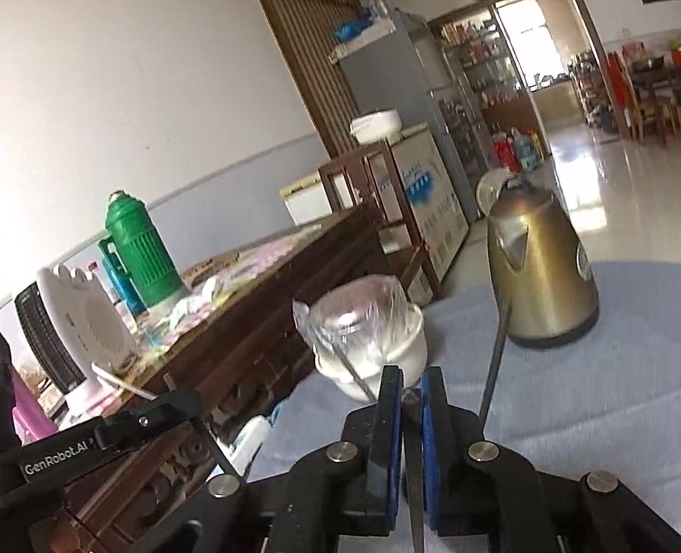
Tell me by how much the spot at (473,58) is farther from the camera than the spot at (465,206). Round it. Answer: 1.0 meters.
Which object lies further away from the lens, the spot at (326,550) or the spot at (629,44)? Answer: The spot at (629,44).
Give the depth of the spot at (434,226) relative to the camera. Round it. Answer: 2.2 meters.
